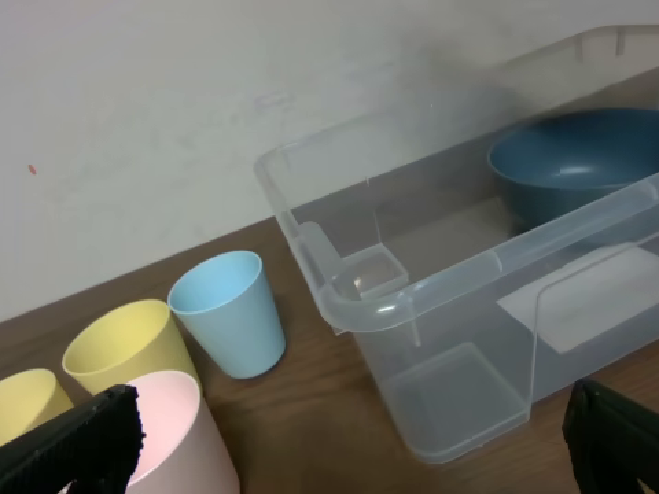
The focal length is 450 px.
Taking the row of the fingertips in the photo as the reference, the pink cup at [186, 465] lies below it.
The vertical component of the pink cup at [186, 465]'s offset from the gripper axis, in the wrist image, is 4.7 inches down.
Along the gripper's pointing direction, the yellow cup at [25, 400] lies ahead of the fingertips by 6.2 inches.
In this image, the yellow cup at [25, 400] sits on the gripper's left.
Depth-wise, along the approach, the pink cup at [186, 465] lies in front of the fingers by 3.1 inches.
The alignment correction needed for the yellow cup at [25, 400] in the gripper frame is 8.7 inches left and 6.2 inches down.
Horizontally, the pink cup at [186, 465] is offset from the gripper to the left.
